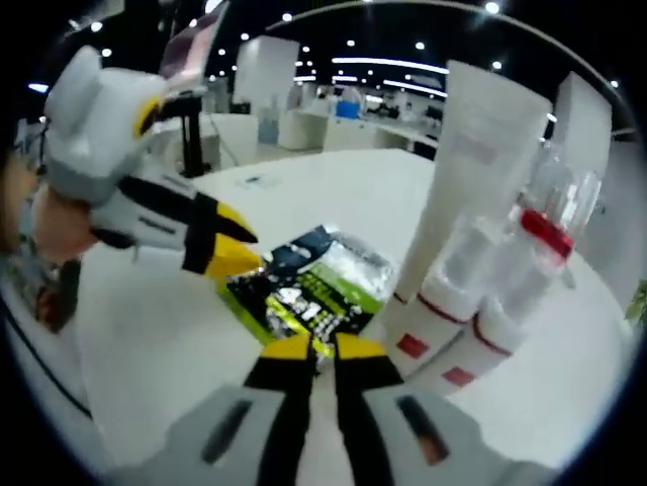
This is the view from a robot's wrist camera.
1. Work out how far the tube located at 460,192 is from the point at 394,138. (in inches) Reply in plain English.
Straight-line distance, the tube located at 460,192 to the point at 394,138: 112.0 inches.
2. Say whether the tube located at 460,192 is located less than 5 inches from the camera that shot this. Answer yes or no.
yes
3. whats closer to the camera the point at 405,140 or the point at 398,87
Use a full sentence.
Of the point at 405,140 and the point at 398,87, the one in front from the camera's view is the point at 405,140.
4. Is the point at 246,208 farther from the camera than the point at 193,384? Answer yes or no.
yes
